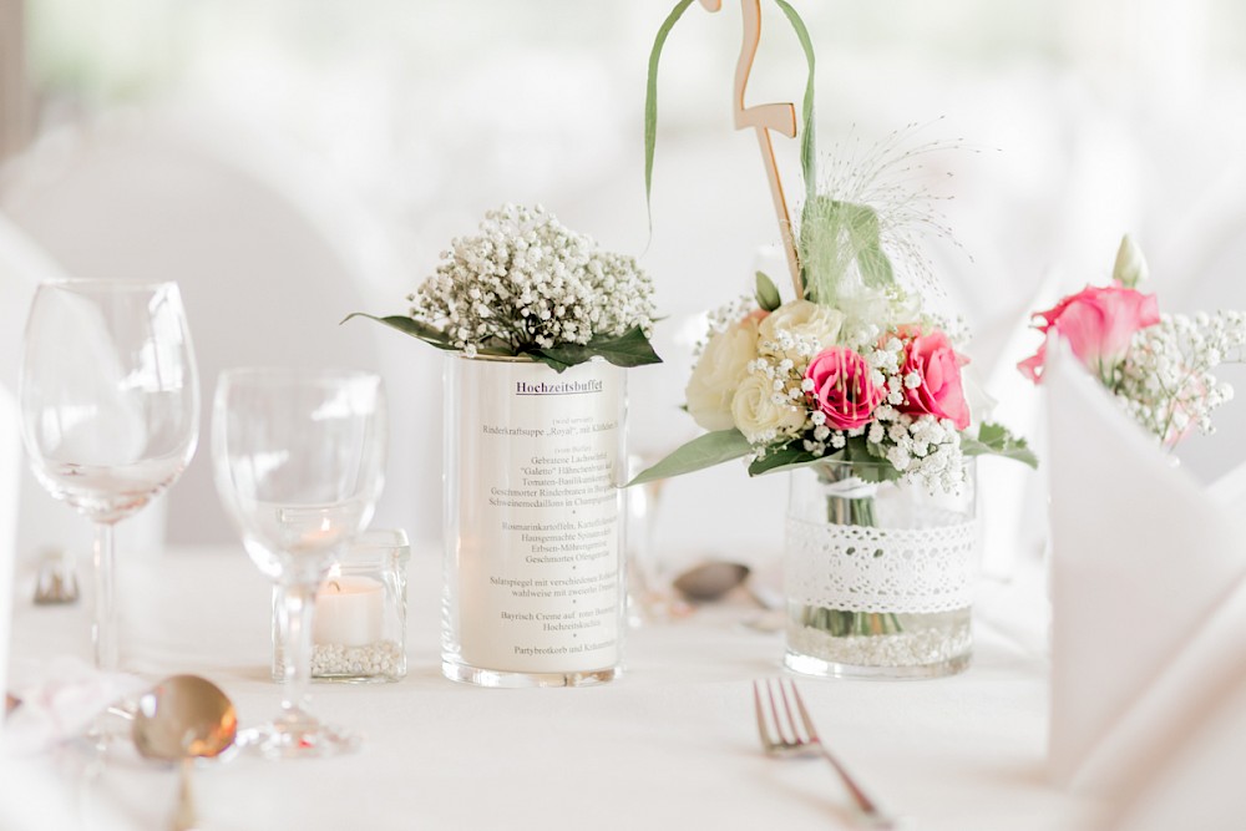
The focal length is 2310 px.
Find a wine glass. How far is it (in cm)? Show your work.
Location: (298, 510)
Endpoints: (294, 756), (298, 371)
Size in pixels = √((298 − 294)² + (756 − 371)²) = 385 px
Physical size ≈ 19.0 cm
Distance = focal length × physical size / size in pixels = 2310 × 19.0 / 385 = 114.0 cm
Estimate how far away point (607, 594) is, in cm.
132.3
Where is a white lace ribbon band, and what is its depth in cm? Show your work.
Location: (881, 565)
Endpoints: (784, 567), (976, 565)
Size in pixels = √((976 − 784)² + (567 − 565)²) = 192 px
Physical size ≈ 11.1 cm
Distance = focal length × physical size / size in pixels = 2310 × 11.1 / 192 = 133.5 cm
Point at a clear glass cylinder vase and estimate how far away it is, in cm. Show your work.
Location: (533, 523)
Endpoints: (533, 361), (533, 685)
Size in pixels = 685 − 361 = 324 px
Physical size ≈ 18.4 cm
Distance = focal length × physical size / size in pixels = 2310 × 18.4 / 324 = 131.2 cm
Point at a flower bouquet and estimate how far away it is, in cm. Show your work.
Location: (854, 439)
Endpoints: (816, 196), (891, 674)
Size in pixels = √((891 − 816)² + (674 − 196)²) = 484 px
Physical size ≈ 27.9 cm
Distance = focal length × physical size / size in pixels = 2310 × 27.9 / 484 = 133.2 cm
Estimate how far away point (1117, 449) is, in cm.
112.1
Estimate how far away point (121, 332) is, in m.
1.237
